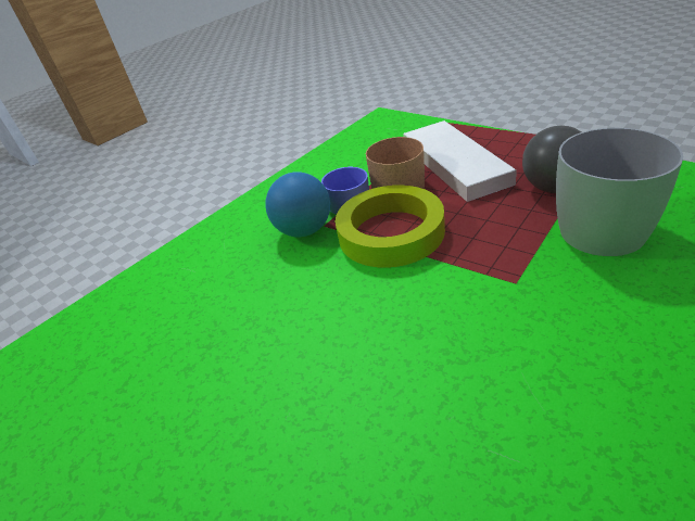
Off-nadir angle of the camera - 52 degrees
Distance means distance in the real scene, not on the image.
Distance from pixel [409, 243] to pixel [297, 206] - 5 inches
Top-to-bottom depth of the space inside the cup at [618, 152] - 3 inches
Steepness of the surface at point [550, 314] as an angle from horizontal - 0 degrees
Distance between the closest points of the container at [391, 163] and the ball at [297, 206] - 2 inches
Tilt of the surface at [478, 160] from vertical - 90 degrees
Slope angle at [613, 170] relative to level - 84 degrees
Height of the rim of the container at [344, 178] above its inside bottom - 1 inch
